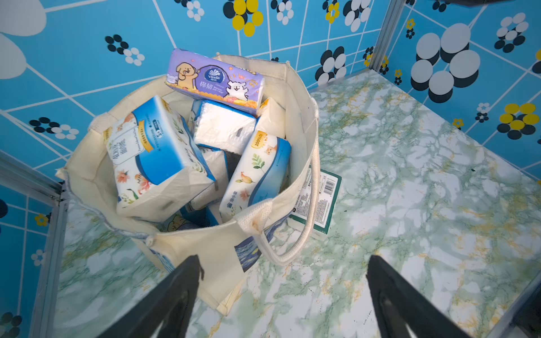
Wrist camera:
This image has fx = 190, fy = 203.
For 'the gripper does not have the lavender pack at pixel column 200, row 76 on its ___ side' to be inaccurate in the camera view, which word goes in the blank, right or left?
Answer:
left
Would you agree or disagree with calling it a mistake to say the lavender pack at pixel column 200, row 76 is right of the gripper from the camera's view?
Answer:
agree
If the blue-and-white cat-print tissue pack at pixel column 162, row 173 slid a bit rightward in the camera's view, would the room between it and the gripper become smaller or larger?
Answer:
smaller
